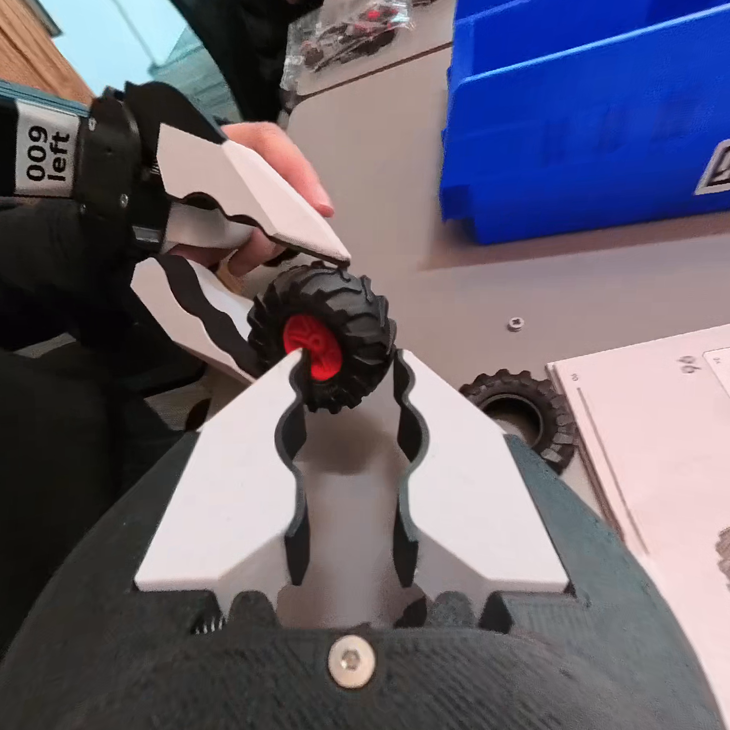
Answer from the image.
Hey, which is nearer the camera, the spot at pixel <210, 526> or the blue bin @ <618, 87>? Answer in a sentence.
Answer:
From the camera's viewpoint, the closer of the spot at pixel <210, 526> and the blue bin @ <618, 87> is the spot at pixel <210, 526>.
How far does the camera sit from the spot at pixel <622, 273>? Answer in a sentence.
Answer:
The scene depth at the spot at pixel <622, 273> is 8.8 inches.
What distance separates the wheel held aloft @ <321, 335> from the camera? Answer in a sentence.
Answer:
Relative to the camera, the wheel held aloft @ <321, 335> sits at a depth of 5.6 inches.
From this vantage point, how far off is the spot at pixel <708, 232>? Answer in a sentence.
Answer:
The distance between the camera and the spot at pixel <708, 232> comes out to 8.8 inches.
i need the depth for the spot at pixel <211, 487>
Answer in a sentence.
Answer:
In camera coordinates, the spot at pixel <211, 487> has a depth of 3.0 inches.
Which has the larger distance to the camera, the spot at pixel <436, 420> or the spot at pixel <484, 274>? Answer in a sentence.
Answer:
Looking at the spot at pixel <436, 420> and the spot at pixel <484, 274>, the one further back is the spot at pixel <484, 274>.
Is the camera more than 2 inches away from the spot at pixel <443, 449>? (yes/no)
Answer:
yes
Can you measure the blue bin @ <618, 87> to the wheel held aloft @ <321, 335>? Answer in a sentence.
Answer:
Going straight from the blue bin @ <618, 87> to the wheel held aloft @ <321, 335> covers 6.4 inches.
